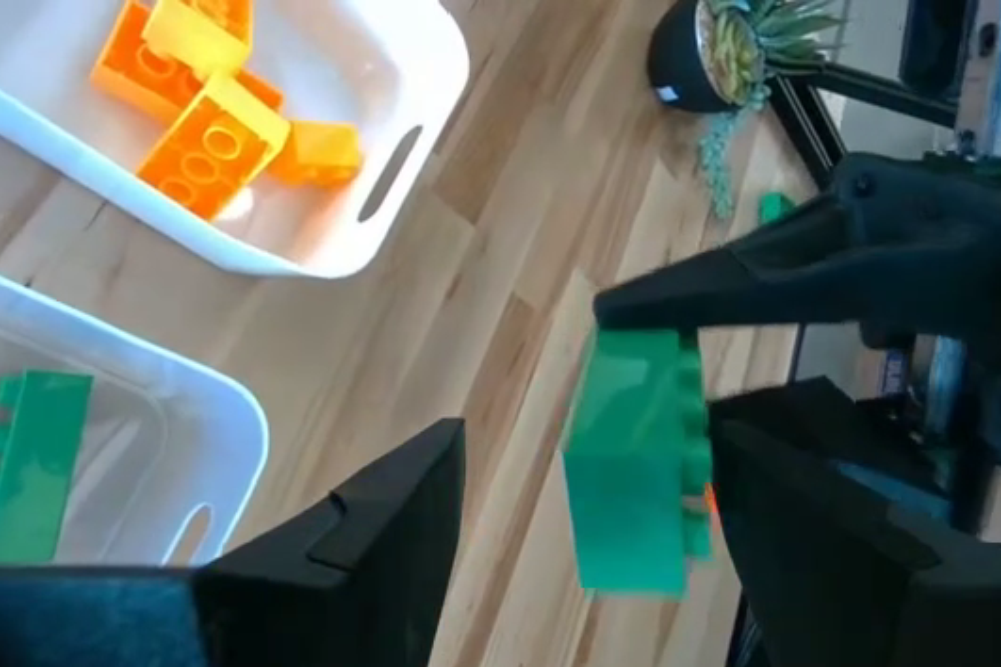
<question>right or left: where does the green block located at (638, 445) have to go to get to the yellow-orange block located at (223, 142)? Format: JSON</question>
<answer>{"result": "left"}</answer>
<question>is the yellow-orange block located at (223, 142) down or up from the green block located at (638, 445) in the frame
Format: JSON</question>
<answer>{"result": "up"}</answer>
<question>Using the yellow-orange block located at (223, 142) as the baseline, is the green block located at (638, 445) farther from the camera or closer to it? Format: JSON</question>
<answer>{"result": "closer"}</answer>
<question>is the green block located at (638, 445) less than 4 centimetres across
Format: JSON</question>
<answer>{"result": true}</answer>
